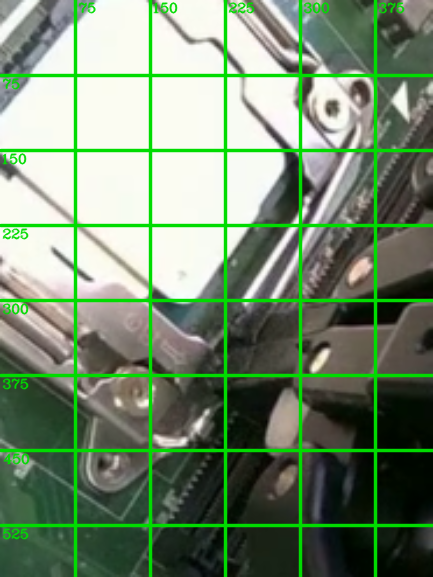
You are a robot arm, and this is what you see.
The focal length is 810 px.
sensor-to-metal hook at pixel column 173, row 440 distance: 14.3 cm.
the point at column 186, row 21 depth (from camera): 15.1 cm.
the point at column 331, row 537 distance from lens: 9.5 cm.
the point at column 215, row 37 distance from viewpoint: 15.4 cm.
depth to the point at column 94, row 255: 13.8 cm.
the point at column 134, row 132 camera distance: 14.3 cm.
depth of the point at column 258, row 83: 15.7 cm.
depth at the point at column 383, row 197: 17.5 cm.
